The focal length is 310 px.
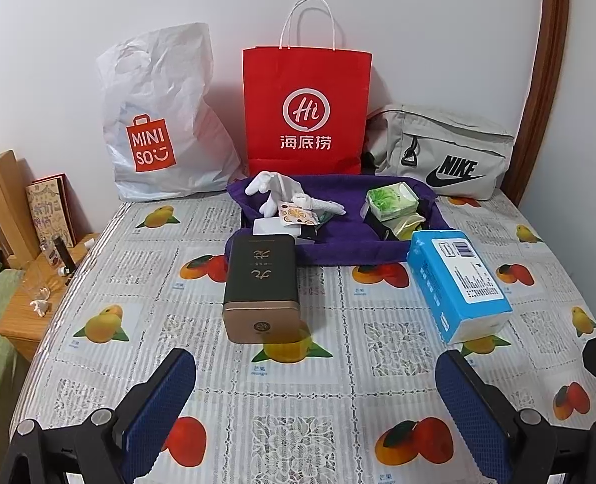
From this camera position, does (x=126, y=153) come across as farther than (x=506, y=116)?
No

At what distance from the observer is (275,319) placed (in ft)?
1.015

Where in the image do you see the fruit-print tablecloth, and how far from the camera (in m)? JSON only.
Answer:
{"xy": [296, 439], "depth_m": 0.248}

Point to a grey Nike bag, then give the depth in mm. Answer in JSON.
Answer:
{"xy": [446, 154], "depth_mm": 560}

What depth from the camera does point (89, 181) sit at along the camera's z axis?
698 millimetres

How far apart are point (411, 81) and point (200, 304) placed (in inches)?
25.03

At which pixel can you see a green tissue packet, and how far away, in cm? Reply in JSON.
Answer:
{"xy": [391, 204], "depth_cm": 47.7}

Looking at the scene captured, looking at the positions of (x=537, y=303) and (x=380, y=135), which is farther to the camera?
(x=380, y=135)

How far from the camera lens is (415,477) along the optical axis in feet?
0.685

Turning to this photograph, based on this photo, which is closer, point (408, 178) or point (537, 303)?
point (537, 303)

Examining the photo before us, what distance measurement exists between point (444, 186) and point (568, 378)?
1.485 feet

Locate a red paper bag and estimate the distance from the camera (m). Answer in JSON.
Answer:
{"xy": [306, 110], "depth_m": 0.530}

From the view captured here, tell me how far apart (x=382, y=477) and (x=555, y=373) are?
0.282 metres

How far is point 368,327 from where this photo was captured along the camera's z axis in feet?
1.162

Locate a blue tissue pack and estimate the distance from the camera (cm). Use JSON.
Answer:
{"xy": [458, 287], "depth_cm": 32.8}

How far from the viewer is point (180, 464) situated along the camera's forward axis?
0.218 meters

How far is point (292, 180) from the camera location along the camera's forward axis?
0.530 metres

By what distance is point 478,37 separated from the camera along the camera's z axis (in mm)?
519

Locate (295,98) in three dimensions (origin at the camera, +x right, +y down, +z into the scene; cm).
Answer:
(-0.7, -26.1, 51.6)

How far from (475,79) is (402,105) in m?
0.268

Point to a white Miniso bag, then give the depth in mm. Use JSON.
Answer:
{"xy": [161, 119], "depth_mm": 443}

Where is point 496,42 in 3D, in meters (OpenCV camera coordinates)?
(0.475, -0.510, 0.519)

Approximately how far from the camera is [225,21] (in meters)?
0.507
